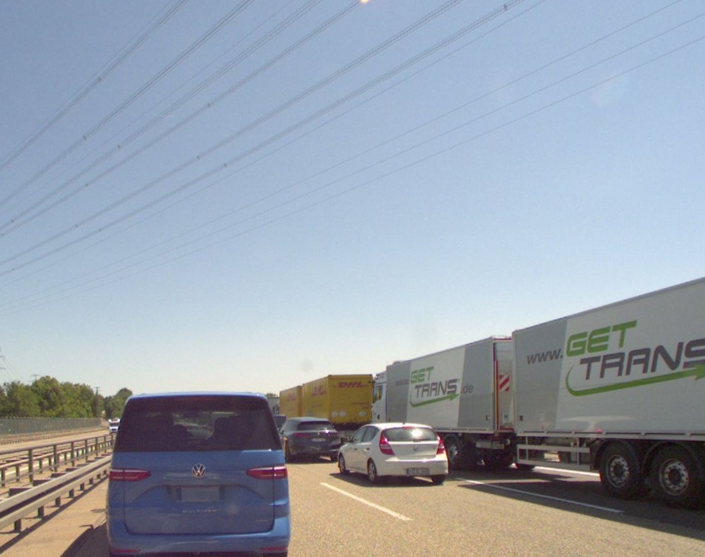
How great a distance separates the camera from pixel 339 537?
7.91m

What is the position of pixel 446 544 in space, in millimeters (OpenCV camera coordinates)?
(1140, 3159, 7574)

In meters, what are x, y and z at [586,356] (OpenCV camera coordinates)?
(4.44, 1.65, 13.96)

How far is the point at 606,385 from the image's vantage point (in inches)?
524

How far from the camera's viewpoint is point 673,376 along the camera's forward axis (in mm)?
11825

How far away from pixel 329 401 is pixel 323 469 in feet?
52.1

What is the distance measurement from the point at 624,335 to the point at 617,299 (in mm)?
665

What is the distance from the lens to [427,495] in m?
12.7

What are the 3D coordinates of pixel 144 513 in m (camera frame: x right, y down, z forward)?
(-1.91, 2.13, 5.29)

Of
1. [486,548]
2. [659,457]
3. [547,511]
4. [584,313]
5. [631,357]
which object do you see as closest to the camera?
[486,548]

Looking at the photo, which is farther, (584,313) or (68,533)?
(584,313)

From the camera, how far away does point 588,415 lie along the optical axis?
13683mm

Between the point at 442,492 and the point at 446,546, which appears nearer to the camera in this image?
the point at 446,546

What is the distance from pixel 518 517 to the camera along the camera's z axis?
10087 mm

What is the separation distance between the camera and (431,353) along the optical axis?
21.2 m

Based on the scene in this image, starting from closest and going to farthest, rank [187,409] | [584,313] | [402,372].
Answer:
[187,409] → [584,313] → [402,372]

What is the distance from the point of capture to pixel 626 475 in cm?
1267

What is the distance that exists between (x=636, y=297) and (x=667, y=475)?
3114 millimetres

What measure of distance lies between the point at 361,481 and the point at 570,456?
4796mm

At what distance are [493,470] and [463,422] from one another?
1662 millimetres

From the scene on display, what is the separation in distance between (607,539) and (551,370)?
6769 mm

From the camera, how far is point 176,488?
551 cm

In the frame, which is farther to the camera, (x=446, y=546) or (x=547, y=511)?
(x=547, y=511)
